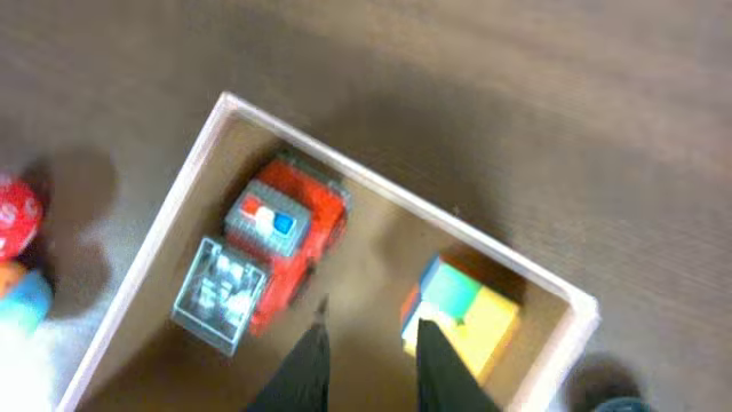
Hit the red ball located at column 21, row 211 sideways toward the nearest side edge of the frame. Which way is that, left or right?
Left.
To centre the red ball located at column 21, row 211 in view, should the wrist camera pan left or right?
Left.
